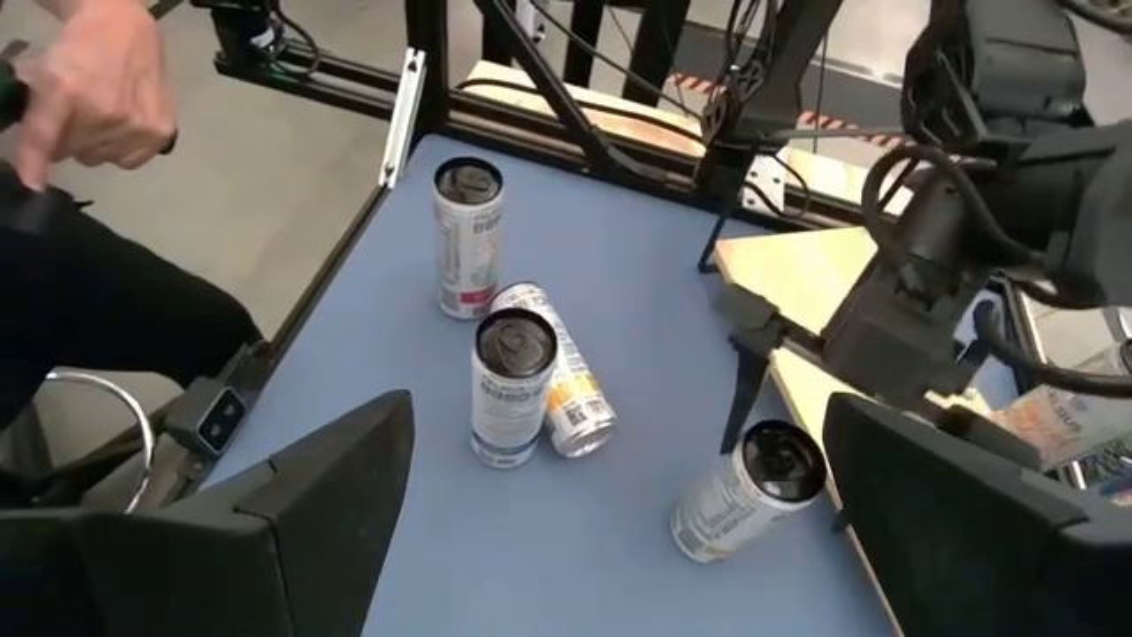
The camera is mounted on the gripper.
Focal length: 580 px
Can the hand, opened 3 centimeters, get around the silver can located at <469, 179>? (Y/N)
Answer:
N.
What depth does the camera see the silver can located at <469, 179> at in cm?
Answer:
Roughly 44.8 centimeters.
